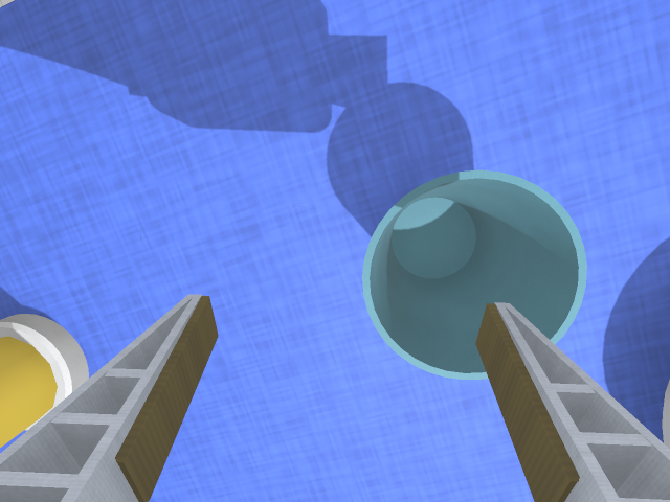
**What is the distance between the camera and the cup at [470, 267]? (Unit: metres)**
Looks like 0.238 m.

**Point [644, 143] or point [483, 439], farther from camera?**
It's point [483, 439].

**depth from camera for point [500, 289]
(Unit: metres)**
The camera is 0.197 m from point [500, 289].

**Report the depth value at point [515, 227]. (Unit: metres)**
It's about 0.184 m away.

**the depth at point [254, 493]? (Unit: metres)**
That's 0.305 m.

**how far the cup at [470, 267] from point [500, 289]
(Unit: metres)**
Roughly 0.042 m in a straight line.

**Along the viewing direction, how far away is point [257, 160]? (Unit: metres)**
It's 0.251 m away.

